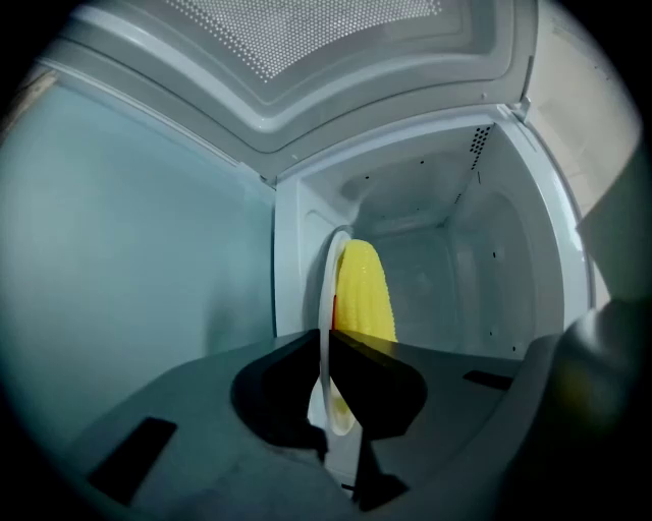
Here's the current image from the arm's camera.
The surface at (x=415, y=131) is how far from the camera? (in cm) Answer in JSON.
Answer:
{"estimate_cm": 8.6}
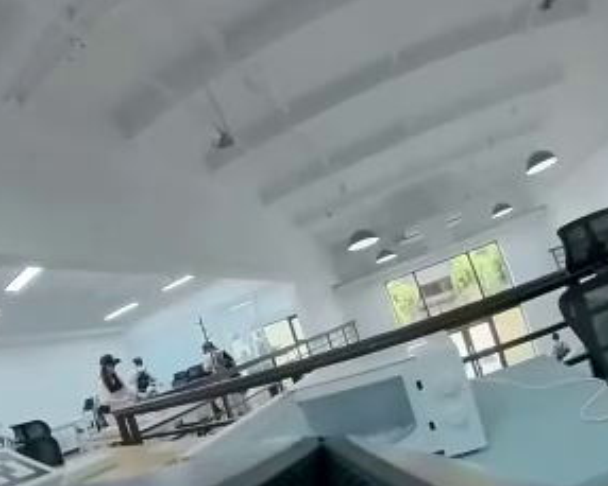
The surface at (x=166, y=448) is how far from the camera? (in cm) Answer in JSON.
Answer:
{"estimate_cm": 152.7}
